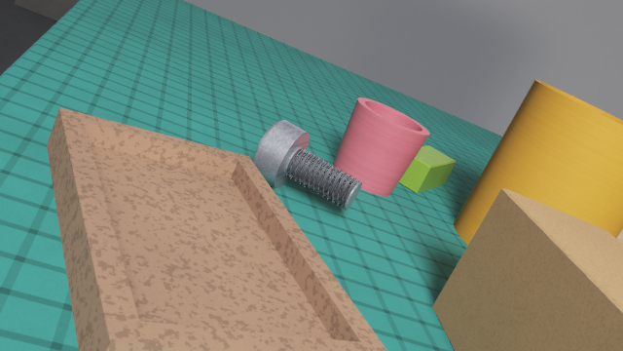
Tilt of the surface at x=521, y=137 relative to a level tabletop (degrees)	90°
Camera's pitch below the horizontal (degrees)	17°
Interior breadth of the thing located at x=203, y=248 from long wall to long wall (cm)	6.4 cm
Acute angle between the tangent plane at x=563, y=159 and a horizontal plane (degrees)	90°
